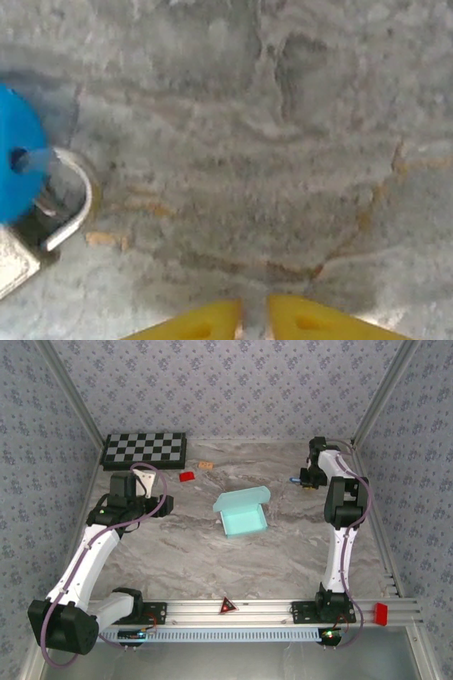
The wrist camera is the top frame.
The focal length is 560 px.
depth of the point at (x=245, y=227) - 9.4 centimetres
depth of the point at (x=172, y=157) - 8.9 centimetres
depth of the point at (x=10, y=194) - 8.9 centimetres
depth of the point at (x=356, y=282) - 9.7 centimetres
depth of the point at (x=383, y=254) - 9.5 centimetres
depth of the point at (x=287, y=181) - 9.0 centimetres
